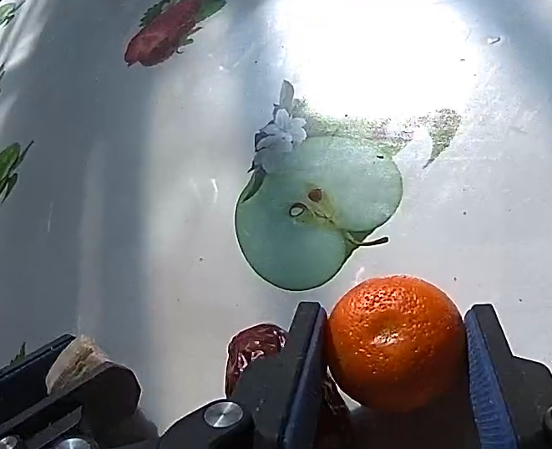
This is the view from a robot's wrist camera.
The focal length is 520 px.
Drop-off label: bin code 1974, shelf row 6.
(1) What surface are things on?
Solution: They are on a shiny, pale surface printed with fruit pictures.
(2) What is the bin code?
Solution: The bin code is 1974.
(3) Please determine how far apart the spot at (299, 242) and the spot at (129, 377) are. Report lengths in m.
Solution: The segment joining the spot at (299, 242) and the spot at (129, 377) has a length of 0.070 m.
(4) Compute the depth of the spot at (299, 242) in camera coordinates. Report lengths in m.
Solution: From the lens, the spot at (299, 242) is about 0.164 m away.
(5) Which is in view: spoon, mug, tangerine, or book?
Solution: Tangerine
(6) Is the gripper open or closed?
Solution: Closed around something
